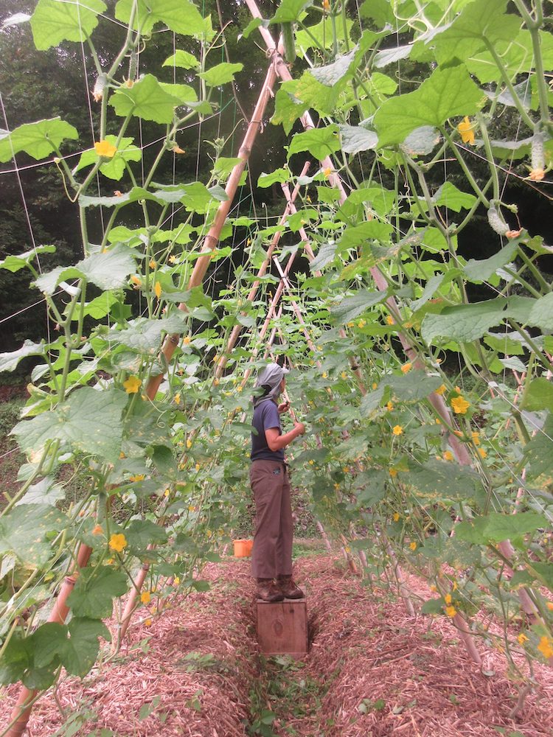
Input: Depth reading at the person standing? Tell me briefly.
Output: Around 4.40 m.
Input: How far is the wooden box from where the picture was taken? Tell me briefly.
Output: 4.21 m, roughly.
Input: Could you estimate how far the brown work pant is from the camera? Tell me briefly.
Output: 4.35 m, roughly.
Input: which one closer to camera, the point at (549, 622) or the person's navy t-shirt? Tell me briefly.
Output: Going with the point at (549, 622).
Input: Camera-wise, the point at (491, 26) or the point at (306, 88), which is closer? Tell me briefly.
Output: Closer: the point at (491, 26)
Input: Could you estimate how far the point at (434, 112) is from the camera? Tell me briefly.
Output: 1.94 m from the camera.
